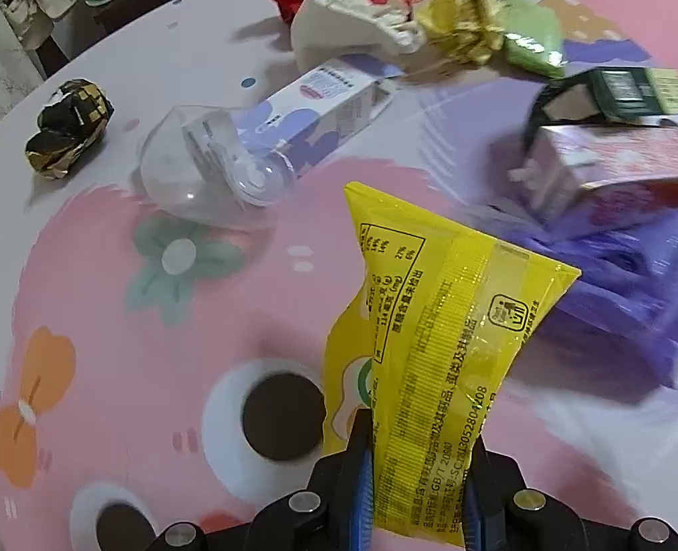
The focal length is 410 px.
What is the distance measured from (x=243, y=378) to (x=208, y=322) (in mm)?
30

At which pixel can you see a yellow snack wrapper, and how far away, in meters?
[435,334], 0.093 meters

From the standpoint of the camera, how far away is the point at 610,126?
15.5 cm

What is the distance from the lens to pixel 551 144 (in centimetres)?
15.8

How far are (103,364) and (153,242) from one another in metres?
0.064

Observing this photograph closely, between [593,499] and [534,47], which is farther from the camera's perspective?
[534,47]

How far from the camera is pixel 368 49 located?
0.218 meters

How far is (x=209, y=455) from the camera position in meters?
0.153

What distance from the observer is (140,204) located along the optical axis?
0.680ft

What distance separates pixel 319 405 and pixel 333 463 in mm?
69

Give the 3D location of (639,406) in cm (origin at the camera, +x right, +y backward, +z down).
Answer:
(13.3, -14.4, 5.7)

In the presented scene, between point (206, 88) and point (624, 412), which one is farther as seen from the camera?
point (206, 88)

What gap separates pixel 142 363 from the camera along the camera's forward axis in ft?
0.562

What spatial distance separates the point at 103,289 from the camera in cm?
18.9

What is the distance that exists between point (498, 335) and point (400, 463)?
0.039 metres

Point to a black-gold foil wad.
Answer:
(71, 126)

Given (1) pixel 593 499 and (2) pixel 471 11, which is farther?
(2) pixel 471 11

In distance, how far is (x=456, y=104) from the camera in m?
0.219

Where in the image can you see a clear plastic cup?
(214, 166)

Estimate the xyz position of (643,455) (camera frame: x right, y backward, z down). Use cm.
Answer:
(13.2, -13.4, 7.8)
